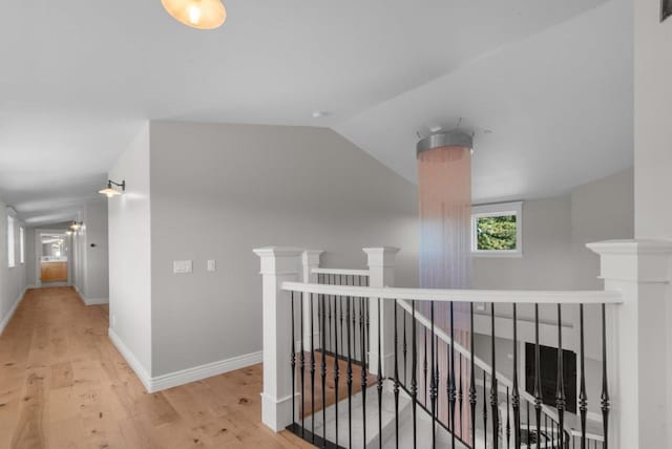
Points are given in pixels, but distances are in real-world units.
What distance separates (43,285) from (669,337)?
15434mm

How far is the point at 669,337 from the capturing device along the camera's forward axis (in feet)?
4.65

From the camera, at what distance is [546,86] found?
3.13 meters

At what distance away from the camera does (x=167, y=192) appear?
3.23 metres

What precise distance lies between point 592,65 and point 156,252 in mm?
3962

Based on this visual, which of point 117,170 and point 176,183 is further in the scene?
point 117,170

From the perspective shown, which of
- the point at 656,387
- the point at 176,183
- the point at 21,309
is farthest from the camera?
the point at 21,309

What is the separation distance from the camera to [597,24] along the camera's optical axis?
94.8 inches

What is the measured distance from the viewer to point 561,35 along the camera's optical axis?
2518mm

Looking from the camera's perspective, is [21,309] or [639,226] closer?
[639,226]

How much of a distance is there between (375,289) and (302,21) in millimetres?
1532

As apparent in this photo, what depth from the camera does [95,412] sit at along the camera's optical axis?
270cm

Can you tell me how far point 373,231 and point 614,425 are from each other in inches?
147

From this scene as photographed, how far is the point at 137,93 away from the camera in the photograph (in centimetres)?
262

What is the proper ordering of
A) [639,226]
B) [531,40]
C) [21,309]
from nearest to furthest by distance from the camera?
[639,226]
[531,40]
[21,309]

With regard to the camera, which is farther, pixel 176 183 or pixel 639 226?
pixel 176 183

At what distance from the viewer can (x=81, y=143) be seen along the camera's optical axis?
360cm

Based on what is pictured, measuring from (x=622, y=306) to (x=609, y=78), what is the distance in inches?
95.8

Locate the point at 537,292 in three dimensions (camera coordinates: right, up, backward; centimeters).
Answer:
(89, -30, -157)

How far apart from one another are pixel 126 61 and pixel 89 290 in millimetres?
7537

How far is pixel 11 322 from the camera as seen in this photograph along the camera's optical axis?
5.96m

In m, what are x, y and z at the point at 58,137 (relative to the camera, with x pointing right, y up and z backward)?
(-2.60, 0.81, -3.31)

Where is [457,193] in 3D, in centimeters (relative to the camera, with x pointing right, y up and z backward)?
(131, 33, -382)
